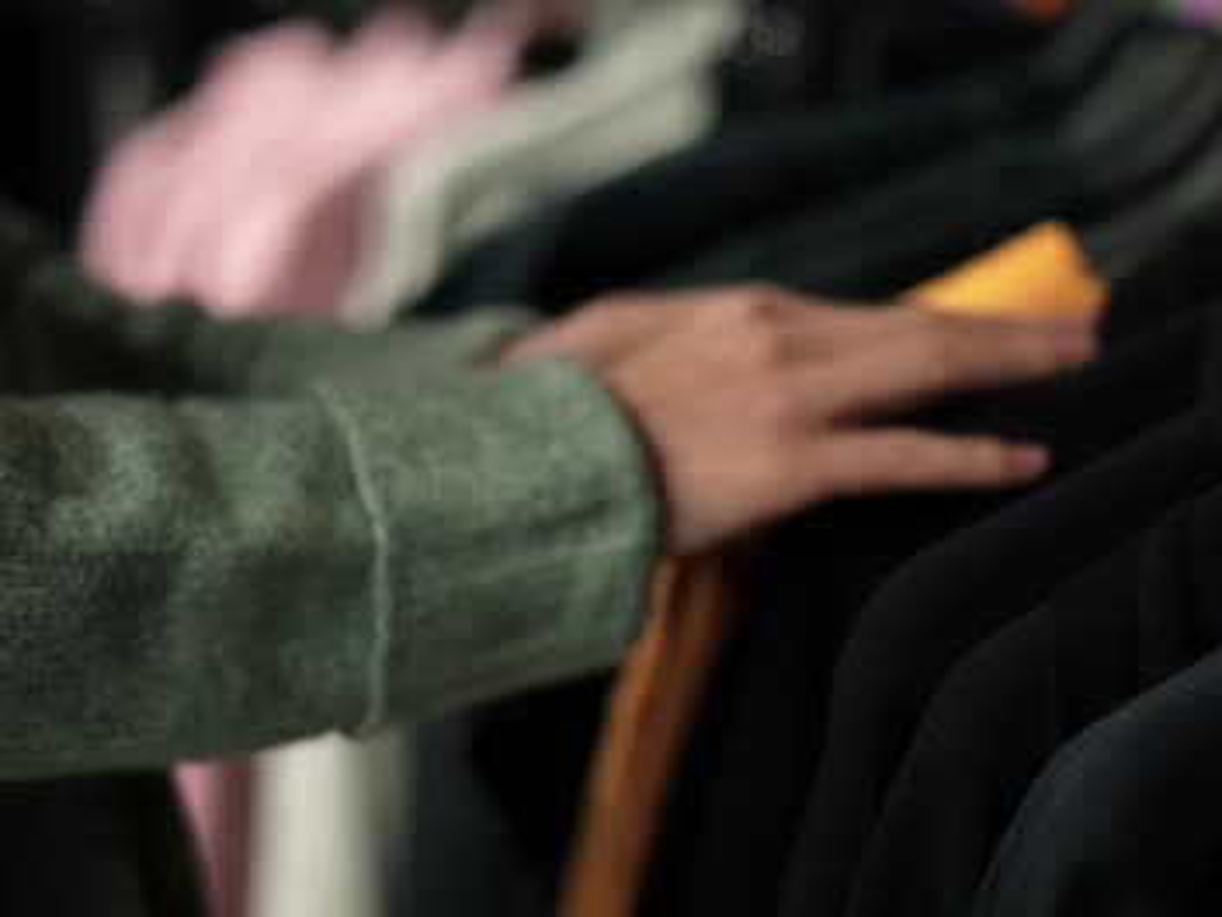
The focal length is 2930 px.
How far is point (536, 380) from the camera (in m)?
0.87
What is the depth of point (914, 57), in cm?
150.7
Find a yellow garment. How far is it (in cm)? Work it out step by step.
Location: (1022, 279)
Endpoints: (907, 296), (1091, 272)
Size in pixels = √((1091 − 907)² + (296 − 272)²) = 186 px
Actual size ≈ 6.3 cm
Depth = focal length × actual size / size in pixels = 2930 × 6.3 / 186 = 99.2 cm
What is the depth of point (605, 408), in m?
0.86
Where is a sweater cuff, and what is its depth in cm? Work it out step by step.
Location: (498, 533)
Endpoints: (466, 703), (525, 366)
Size in pixels = √((525 − 466)² + (703 − 366)²) = 342 px
Actual size ≈ 9.9 cm
Depth = focal length × actual size / size in pixels = 2930 × 9.9 / 342 = 84.8 cm
